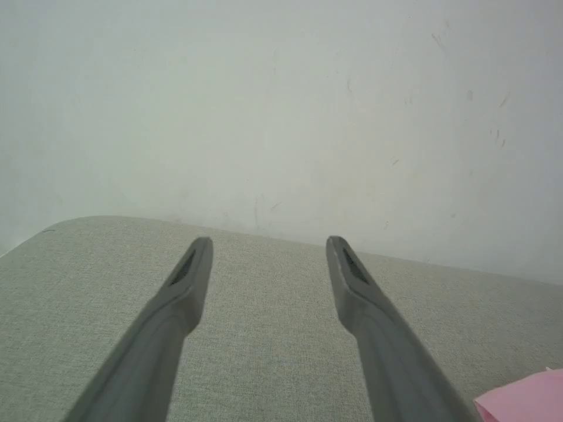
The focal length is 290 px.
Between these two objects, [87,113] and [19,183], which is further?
[19,183]

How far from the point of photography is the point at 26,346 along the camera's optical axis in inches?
8.68

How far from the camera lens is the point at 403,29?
0.428 m

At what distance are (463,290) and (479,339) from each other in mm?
101

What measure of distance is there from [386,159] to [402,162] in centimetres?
3.0

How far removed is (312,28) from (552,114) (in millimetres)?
440

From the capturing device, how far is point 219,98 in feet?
1.570

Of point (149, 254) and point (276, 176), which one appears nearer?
point (149, 254)

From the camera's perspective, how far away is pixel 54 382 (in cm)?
19.9

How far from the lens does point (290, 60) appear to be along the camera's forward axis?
45.1cm

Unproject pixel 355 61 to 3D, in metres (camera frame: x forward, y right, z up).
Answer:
(0.450, 0.116, 0.237)

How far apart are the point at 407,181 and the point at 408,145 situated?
0.227ft

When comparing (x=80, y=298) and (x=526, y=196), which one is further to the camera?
(x=526, y=196)

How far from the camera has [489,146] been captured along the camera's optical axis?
51.0 centimetres

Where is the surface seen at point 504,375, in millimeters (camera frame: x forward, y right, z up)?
(260, 202, -150)

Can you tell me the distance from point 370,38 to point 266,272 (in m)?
0.383

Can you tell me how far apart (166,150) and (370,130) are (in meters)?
0.363

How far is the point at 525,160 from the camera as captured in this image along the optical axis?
0.522m

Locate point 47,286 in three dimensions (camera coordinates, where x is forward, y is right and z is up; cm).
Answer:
(28.1, -23.1, -7.5)

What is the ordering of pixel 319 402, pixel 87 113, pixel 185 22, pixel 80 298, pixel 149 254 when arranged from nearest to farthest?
pixel 319 402
pixel 80 298
pixel 149 254
pixel 185 22
pixel 87 113

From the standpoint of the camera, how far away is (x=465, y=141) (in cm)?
50.6

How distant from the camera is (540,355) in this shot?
29.2 centimetres

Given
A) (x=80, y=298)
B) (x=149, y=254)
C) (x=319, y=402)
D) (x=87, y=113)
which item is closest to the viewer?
(x=319, y=402)
